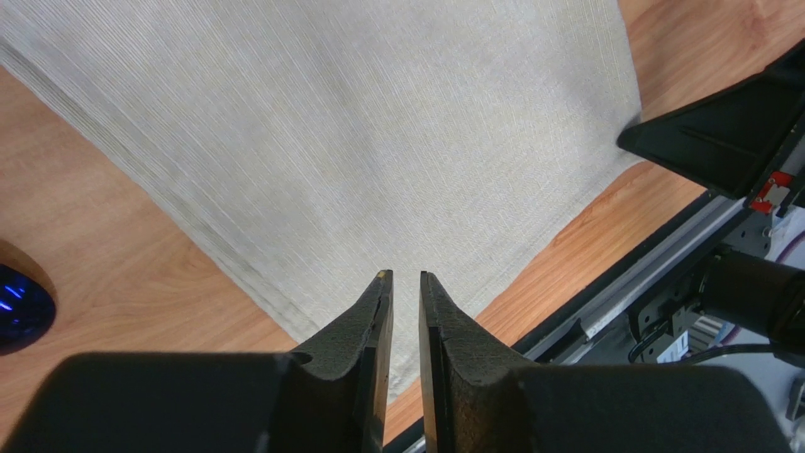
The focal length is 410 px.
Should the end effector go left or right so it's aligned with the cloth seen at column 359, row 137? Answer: left
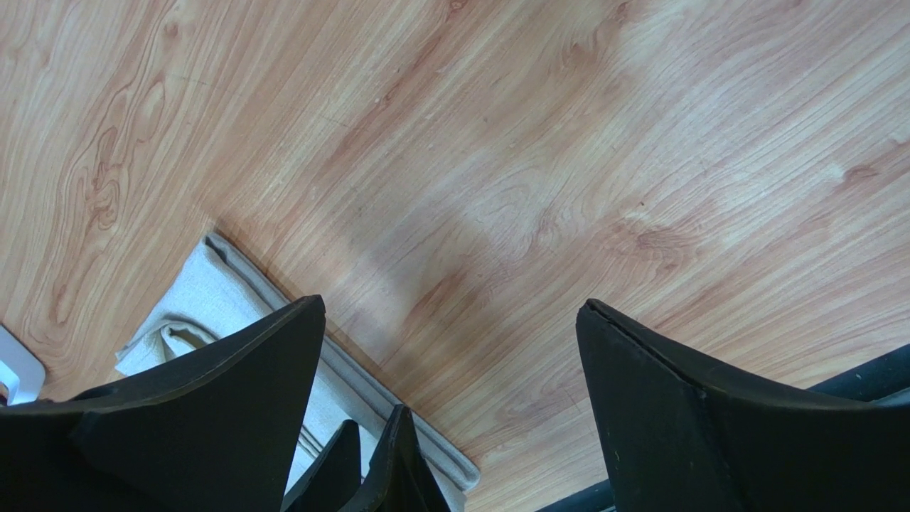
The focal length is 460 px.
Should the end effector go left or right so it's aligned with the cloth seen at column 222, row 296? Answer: left
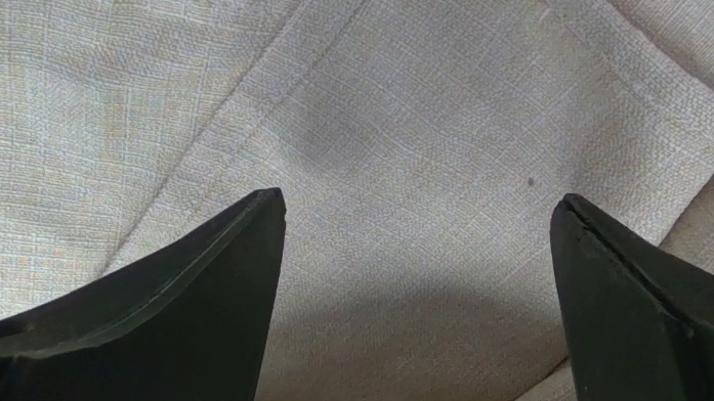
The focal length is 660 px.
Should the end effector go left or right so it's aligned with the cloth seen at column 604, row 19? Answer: right
